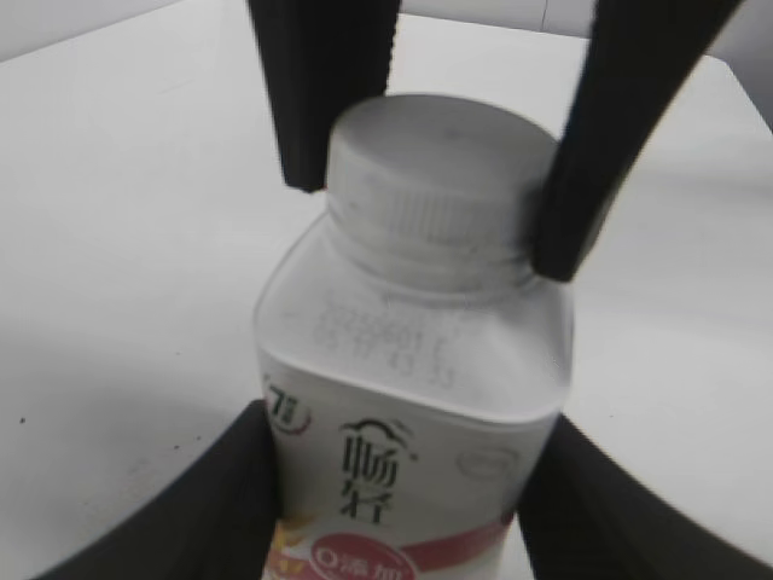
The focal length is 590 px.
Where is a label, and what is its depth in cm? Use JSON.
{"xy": [401, 489], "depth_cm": 9.2}
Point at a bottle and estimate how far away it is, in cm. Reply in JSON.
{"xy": [379, 476], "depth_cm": 9.1}
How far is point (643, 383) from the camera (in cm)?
21.9
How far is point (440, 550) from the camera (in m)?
0.099
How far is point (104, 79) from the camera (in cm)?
45.4
